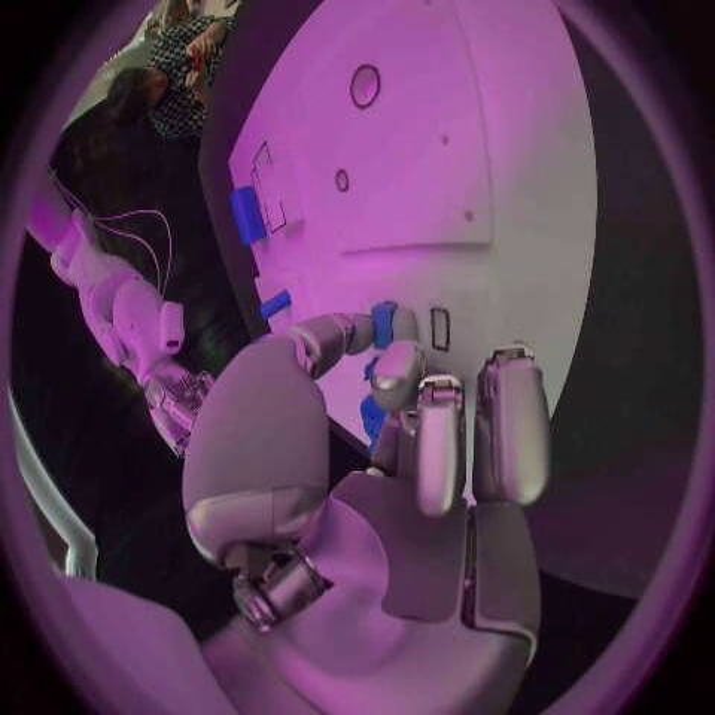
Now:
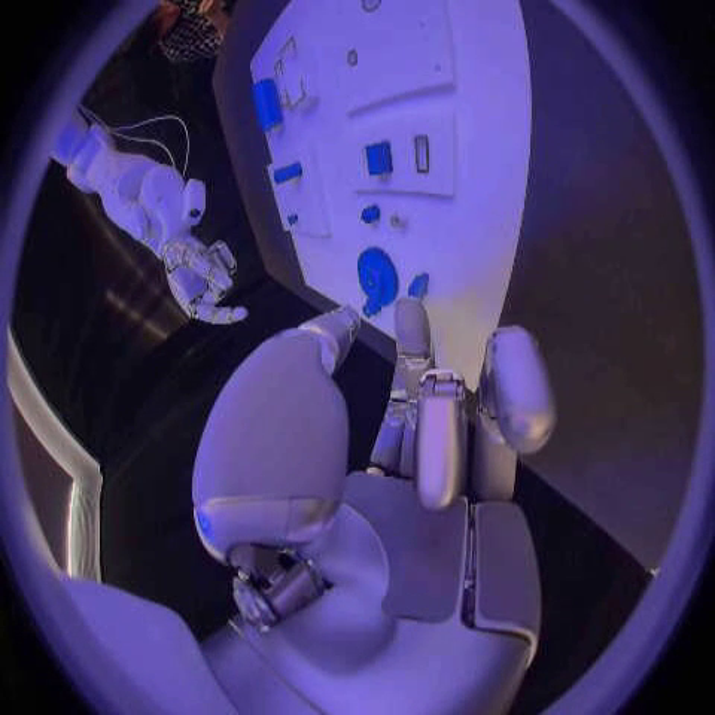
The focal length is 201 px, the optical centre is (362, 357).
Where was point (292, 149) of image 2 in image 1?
[278, 275]
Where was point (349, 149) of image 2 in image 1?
[344, 296]
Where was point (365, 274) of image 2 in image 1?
[371, 427]
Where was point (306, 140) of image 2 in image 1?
[292, 269]
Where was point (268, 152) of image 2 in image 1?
[255, 264]
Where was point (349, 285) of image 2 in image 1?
[351, 418]
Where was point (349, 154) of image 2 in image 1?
[344, 301]
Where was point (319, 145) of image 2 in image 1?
[308, 280]
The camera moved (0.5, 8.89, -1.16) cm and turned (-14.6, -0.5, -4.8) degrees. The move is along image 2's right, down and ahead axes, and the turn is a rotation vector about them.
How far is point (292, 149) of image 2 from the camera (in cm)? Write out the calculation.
Same point in image 1: (278, 275)
Lens distortion: too large to triangulate
Depth ≈ 22.5 cm
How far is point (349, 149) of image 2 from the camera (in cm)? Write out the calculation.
Same point in image 1: (344, 296)
Lens distortion: too large to triangulate
Depth ≈ 16.9 cm
